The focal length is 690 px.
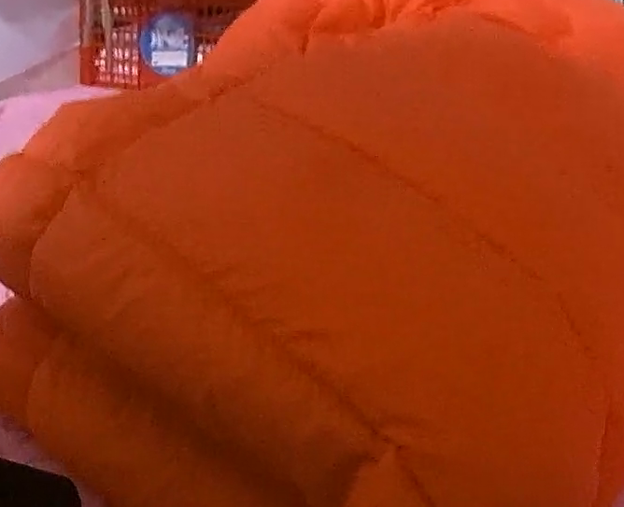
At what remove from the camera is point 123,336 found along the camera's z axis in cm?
15.1

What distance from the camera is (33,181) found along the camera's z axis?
0.194m

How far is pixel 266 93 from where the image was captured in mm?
197

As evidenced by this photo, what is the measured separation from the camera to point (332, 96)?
0.190m

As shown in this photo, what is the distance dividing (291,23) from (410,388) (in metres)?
0.178

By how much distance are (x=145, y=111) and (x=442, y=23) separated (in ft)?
0.353

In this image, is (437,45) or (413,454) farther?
(437,45)

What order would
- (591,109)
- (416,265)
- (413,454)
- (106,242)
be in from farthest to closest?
1. (591,109)
2. (106,242)
3. (416,265)
4. (413,454)

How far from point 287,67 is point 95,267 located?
0.091m

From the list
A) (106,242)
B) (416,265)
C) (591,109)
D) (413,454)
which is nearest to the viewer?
(413,454)

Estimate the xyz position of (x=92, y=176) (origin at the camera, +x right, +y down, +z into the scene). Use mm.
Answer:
(-59, -22, 182)

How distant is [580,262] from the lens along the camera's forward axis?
15.2 cm

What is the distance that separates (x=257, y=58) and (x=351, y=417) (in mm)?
157

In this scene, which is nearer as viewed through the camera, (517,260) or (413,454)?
(413,454)

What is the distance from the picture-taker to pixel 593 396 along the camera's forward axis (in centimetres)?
13.3

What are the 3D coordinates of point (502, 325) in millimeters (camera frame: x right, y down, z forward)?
(37, 14, 133)

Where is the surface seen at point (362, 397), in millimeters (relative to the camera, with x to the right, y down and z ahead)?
(9, 25, 118)

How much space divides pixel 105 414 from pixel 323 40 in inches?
5.87

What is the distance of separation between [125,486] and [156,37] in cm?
69.9

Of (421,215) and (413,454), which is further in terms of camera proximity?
(421,215)

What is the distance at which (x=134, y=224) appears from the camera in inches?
6.32

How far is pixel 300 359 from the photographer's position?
126 mm

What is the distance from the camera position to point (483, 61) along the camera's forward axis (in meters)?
0.207
